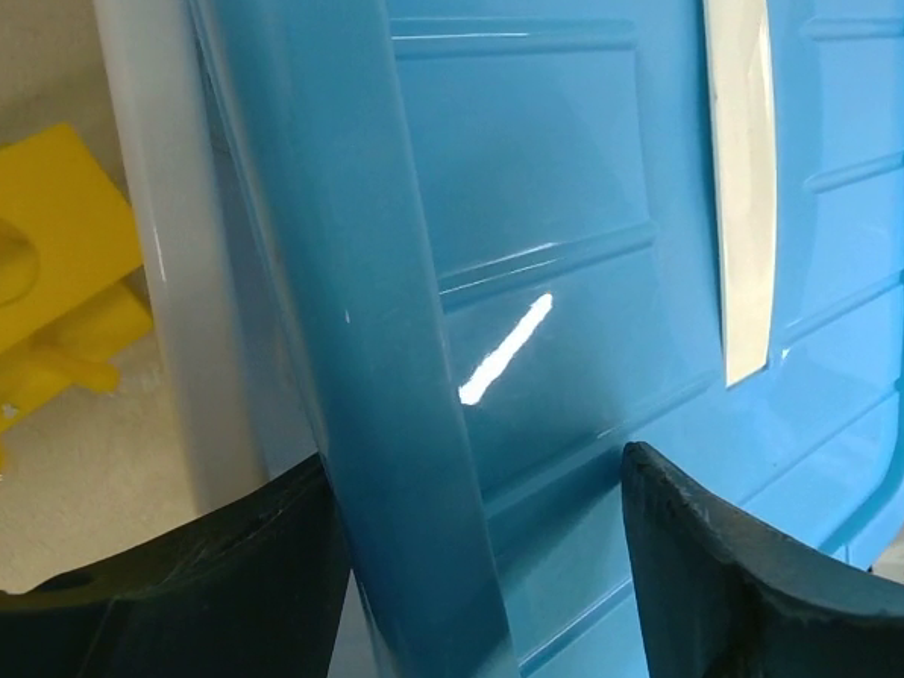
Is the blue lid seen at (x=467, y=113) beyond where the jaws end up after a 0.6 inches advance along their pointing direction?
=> Yes.
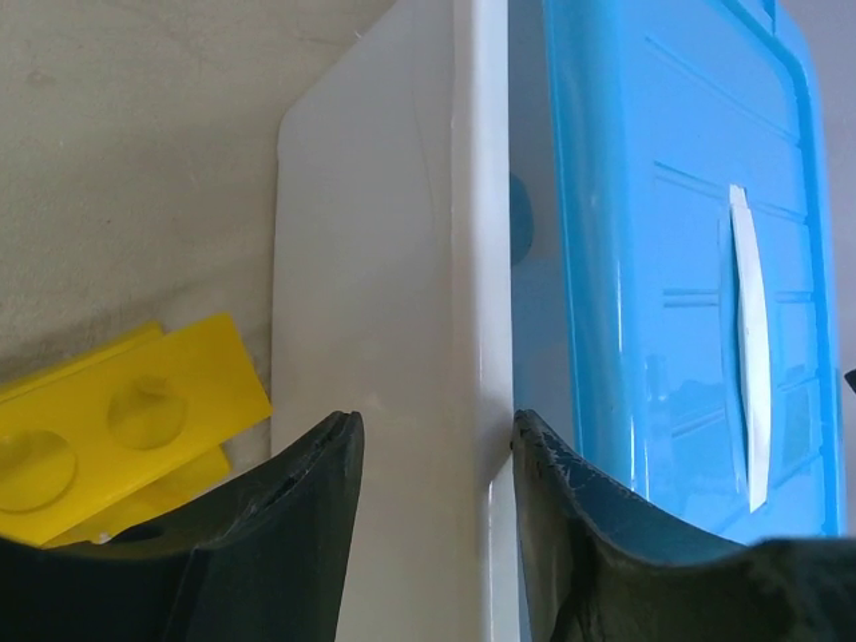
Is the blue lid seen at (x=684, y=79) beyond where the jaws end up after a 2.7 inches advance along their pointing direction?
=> Yes.
